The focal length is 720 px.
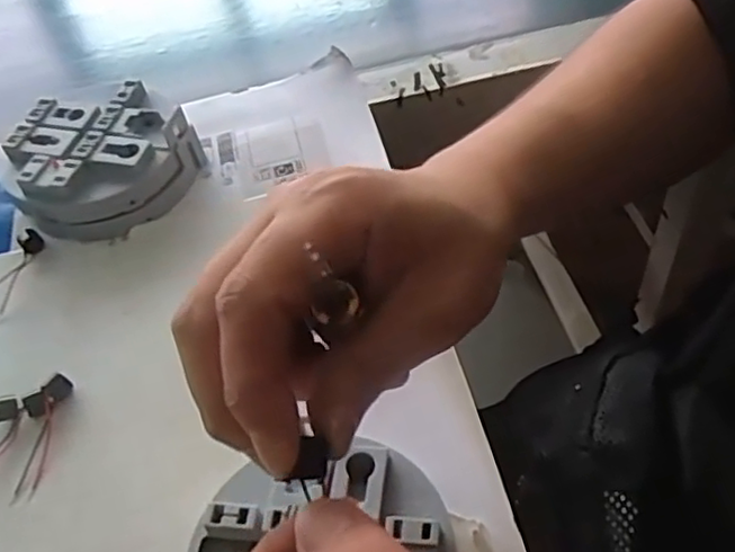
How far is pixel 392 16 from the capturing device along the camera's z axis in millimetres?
1122

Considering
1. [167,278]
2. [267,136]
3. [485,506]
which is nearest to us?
[485,506]

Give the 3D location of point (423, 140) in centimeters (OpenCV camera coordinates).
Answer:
(4.0, -9.7, 51.0)

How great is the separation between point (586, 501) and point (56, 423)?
260 millimetres

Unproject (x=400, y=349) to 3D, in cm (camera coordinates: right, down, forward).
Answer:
(1.0, 2.3, 22.0)

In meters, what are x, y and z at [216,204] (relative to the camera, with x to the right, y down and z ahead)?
(-0.087, -0.042, 0.424)

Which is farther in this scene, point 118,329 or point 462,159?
point 118,329

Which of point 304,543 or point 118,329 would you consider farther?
point 118,329

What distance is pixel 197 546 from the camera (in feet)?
0.95

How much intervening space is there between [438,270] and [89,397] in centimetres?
20.9

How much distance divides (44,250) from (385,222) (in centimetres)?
27.2

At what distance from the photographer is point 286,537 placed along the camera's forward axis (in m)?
0.19

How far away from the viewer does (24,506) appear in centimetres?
32.3

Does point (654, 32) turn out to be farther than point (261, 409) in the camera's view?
Yes

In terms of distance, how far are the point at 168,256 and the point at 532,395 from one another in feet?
0.75

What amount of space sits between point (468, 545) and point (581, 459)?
107 mm

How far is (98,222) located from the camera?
1.349 ft

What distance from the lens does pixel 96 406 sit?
34.8 centimetres

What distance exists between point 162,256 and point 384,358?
226mm

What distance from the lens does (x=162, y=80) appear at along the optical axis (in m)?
1.04

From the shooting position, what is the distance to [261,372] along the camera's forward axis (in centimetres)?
19.0

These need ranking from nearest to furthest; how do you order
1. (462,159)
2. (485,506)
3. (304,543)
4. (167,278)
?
(304,543), (462,159), (485,506), (167,278)

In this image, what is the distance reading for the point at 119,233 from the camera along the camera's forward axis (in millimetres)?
418
